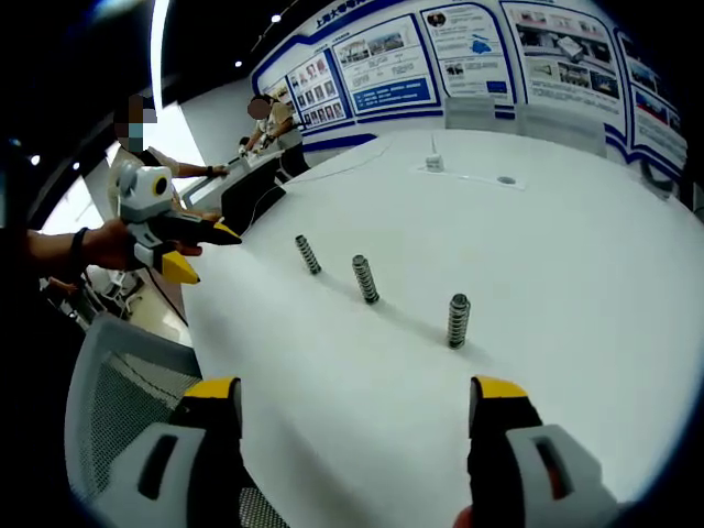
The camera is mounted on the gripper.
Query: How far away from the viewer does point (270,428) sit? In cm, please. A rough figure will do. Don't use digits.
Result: sixteen centimetres
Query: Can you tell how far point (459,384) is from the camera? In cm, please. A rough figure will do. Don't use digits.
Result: sixteen centimetres
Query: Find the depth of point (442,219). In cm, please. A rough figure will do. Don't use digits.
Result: thirty-three centimetres
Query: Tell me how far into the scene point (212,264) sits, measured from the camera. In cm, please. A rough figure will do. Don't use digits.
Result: forty-six centimetres
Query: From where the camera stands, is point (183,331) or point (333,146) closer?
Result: point (183,331)
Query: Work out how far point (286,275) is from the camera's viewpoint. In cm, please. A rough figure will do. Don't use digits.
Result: thirty-three centimetres
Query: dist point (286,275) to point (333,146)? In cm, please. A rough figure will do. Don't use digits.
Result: three hundred thirty-nine centimetres
